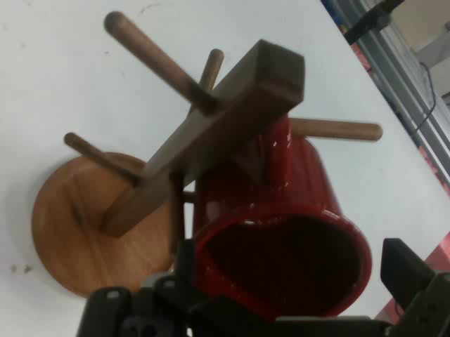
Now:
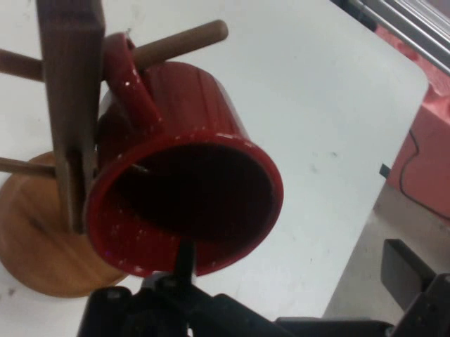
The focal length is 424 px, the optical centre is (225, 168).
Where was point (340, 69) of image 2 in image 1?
[383, 175]
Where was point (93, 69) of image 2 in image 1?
[262, 125]
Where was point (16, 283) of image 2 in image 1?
[37, 262]
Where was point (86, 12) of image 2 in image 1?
[296, 86]
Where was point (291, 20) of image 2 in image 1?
[354, 116]
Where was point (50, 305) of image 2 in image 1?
[58, 295]
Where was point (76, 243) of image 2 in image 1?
[104, 245]
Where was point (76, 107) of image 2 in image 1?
[220, 146]
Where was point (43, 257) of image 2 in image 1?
[71, 247]
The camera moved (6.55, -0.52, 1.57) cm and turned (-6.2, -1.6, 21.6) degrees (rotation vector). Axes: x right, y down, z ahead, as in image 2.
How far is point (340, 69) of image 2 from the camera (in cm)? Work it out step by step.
In image 1: (383, 175)
Lens distortion: small
Without the rotation = (383, 175) rotated by (6.2, 1.6, -21.6) degrees = (381, 68)
Parallax in x = 381 - 340 = 41 px
Pixels from centre = 381 - 225 = 156 px
Depth = (focal length * move right - pixels from centre * move ahead) / parallax = (424 * 6.55 - 156 * 1.57) / 41 = (2777.2 - 244.92) / 41 = 2532.28 / 41 = 61.8 cm
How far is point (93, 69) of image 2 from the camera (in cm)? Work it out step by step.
In image 1: (262, 125)
Lens distortion: small
Without the rotation = (262, 125) rotated by (6.2, 1.6, -21.6) degrees = (247, 66)
Parallax in x = 247 - 93 = 154 px
Pixels from centre = 247 - 225 = 22 px
Depth = (focal length * move right - pixels from centre * move ahead) / parallax = (424 * 6.55 - 22 * 1.57) / 154 = (2777.2 - 34.54) / 154 = 2742.66 / 154 = 17.8 cm
